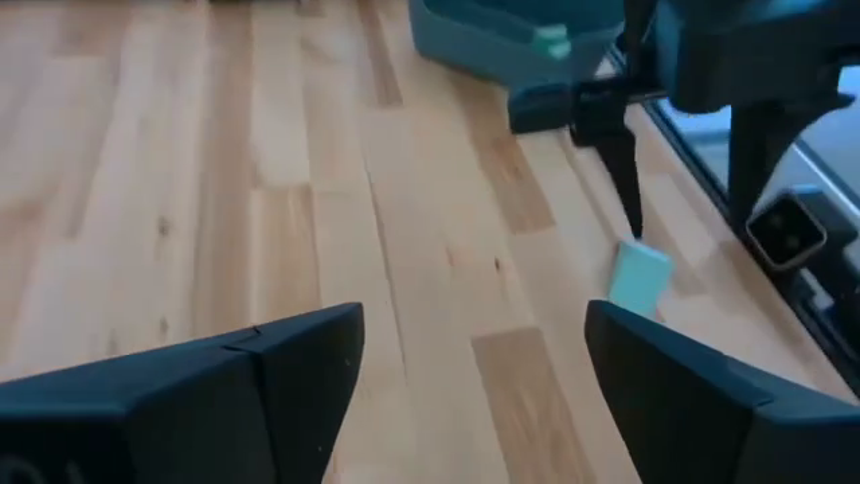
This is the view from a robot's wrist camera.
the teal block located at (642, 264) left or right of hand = right
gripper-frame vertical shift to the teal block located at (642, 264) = 5.3 cm down
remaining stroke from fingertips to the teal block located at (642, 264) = 16.9 cm
